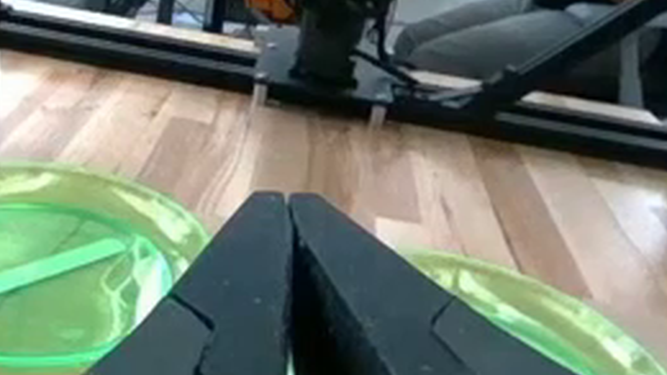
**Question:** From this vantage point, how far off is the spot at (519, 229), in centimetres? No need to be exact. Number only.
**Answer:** 63

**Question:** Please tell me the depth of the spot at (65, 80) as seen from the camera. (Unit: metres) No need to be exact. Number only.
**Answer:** 0.72

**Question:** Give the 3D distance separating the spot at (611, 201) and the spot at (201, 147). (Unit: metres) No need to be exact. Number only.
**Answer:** 0.33

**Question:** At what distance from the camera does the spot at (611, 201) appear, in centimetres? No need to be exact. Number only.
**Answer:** 71

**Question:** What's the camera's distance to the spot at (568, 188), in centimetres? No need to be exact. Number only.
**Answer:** 72

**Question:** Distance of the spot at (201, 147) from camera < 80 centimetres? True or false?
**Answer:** true

